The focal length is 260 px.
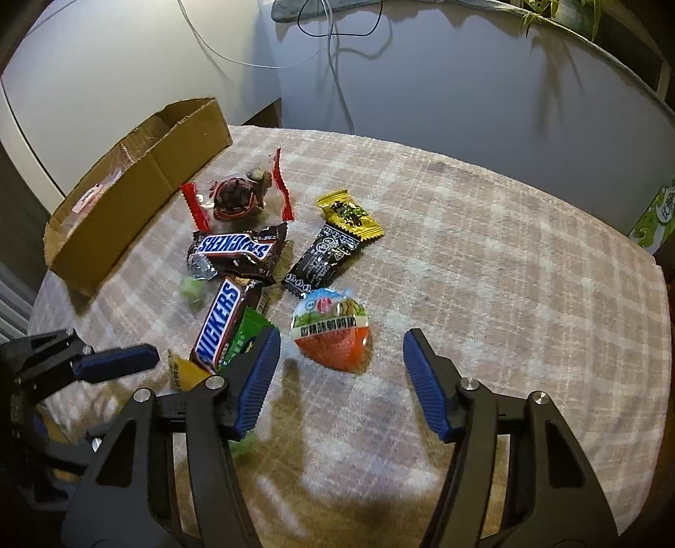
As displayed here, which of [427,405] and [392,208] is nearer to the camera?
[427,405]

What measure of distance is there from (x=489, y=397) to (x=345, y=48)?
68.5 cm

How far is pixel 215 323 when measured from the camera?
0.131 meters

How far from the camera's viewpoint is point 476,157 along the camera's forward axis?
542 mm

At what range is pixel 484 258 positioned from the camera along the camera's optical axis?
15.5cm

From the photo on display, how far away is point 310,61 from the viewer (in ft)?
1.710

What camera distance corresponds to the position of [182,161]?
0.728ft

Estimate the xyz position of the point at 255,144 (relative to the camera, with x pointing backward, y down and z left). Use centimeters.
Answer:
(-26.2, -13.7, 9.4)

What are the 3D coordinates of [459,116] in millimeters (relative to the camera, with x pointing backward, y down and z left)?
(-483, -346, -280)

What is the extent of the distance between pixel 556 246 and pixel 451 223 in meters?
0.095

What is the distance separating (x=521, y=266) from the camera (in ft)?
0.486

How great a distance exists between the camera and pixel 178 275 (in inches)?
6.94

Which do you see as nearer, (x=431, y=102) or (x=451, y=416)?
(x=451, y=416)

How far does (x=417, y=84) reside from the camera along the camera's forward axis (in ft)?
1.540

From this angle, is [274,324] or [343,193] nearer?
[274,324]

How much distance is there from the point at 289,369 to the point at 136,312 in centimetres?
14.0

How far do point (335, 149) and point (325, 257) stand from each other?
0.133m
